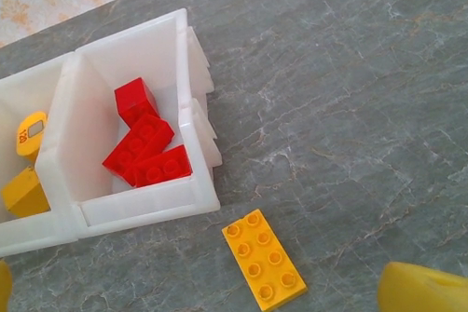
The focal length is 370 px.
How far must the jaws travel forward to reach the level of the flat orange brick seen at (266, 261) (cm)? 12 centimeters along the approach axis.
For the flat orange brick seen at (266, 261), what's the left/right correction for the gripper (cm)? 5 centimeters right.
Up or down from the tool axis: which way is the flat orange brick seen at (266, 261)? Shift down.
